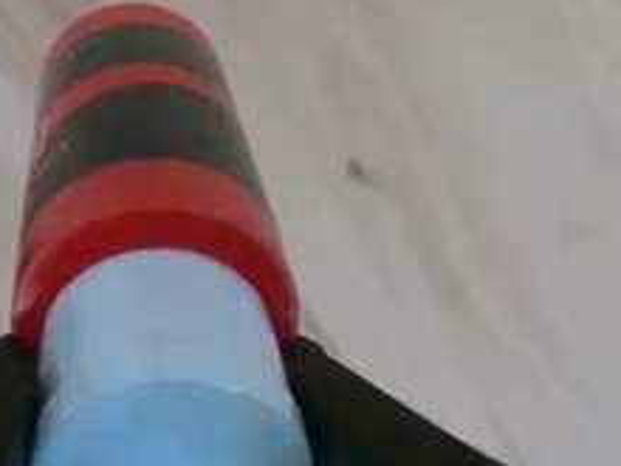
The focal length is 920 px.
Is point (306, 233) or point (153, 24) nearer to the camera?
point (153, 24)

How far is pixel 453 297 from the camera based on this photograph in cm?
24.5

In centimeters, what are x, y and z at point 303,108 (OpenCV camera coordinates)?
(-0.3, -2.9, 22.1)

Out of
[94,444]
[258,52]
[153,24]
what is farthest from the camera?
[258,52]

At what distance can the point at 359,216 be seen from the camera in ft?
0.77

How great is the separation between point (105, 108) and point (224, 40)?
9.4cm

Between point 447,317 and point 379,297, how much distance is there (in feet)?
0.06

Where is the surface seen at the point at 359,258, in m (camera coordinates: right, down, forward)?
(0.011, 0.006, 0.240)

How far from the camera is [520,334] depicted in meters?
0.25

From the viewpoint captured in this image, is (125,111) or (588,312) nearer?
(125,111)

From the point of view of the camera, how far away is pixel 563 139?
225 millimetres

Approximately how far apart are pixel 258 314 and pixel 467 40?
13.0cm

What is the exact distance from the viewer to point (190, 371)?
0.280 ft

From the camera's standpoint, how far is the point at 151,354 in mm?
87

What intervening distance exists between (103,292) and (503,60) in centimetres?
14.3

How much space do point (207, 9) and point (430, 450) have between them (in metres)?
0.15

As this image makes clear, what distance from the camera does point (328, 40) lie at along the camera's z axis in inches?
8.40

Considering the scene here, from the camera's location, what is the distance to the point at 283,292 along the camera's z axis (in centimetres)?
10.7

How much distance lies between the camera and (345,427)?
84 mm

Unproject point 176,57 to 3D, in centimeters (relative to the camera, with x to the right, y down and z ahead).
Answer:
(-2.0, -2.7, 13.9)

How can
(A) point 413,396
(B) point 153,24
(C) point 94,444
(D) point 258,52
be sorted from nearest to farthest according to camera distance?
(C) point 94,444 → (B) point 153,24 → (D) point 258,52 → (A) point 413,396

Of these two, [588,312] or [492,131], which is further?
[588,312]
